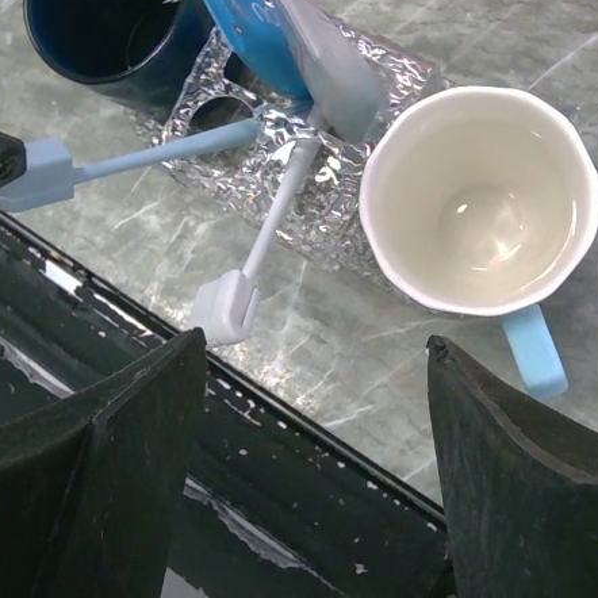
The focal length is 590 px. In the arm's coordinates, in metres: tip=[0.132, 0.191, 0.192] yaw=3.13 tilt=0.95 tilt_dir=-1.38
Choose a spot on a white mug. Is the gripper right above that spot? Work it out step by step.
White mug: pixel (482, 191)
Spot straight below the gripper: (418, 322)
Gap right in the picture ≈ 0.038 m
Gap up in the picture ≈ 0.060 m
Picture right, in the arm's axes = (cos(yaw), sin(yaw)) = (cos(3.13), sin(3.13)) = (-1.000, 0.012)
Picture up, in the arm's axes = (-sin(yaw), cos(yaw)) = (-0.012, -1.000)
Move = gap right * picture right + gap up * picture up = 0.038 * (-1.000, 0.012) + 0.060 * (-0.012, -1.000) = (-0.039, -0.060) m
Target = tip + move = (0.132, 0.191) + (-0.039, -0.060) = (0.093, 0.131) m
Distance to move = sqrt((-0.039)^2 + (-0.060)^2) = 0.072 m
Lined up (within 0.02 m)? 0.072 >= 0.02, so no
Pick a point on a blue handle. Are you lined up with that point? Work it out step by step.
Blue handle: pixel (525, 326)
Spot straight below the gripper: (418, 322)
Gap right in the picture ≈ 0.054 m
Gap up in the picture ≈ 0.002 m
Picture right, in the arm's axes = (cos(yaw), sin(yaw)) = (cos(3.13), sin(3.13)) = (-1.000, 0.012)
Picture up, in the arm's axes = (-sin(yaw), cos(yaw)) = (-0.012, -1.000)
Move = gap right * picture right + gap up * picture up = 0.054 * (-1.000, 0.012) + 0.002 * (-0.012, -1.000) = (-0.054, -0.001) m
Target = tip + move = (0.132, 0.191) + (-0.054, -0.001) = (0.078, 0.190) m
Distance to move = sqrt((-0.054)^2 + (-0.001)^2) = 0.054 m
Lined up (within 0.02 m)? 0.054 >= 0.02, so no
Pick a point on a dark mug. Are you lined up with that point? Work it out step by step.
Dark mug: pixel (119, 23)
Spot straight below the gripper: (418, 322)
Gap right in the picture ≈ -0.171 m
Gap up in the picture ≈ 0.178 m
Picture right, in the arm's axes = (cos(yaw), sin(yaw)) = (cos(3.13), sin(3.13)) = (-1.000, 0.012)
Picture up, in the arm's axes = (-sin(yaw), cos(yaw)) = (-0.012, -1.000)
Move = gap right * picture right + gap up * picture up = -0.171 * (-1.000, 0.012) + 0.178 * (-0.012, -1.000) = (0.169, -0.180) m
Target = tip + move = (0.132, 0.191) + (0.169, -0.180) = (0.301, 0.011) m
Distance to move = sqrt(0.169^2 + (-0.180)^2) = 0.247 m
Lined up (within 0.02 m)? 0.247 >= 0.02, so no
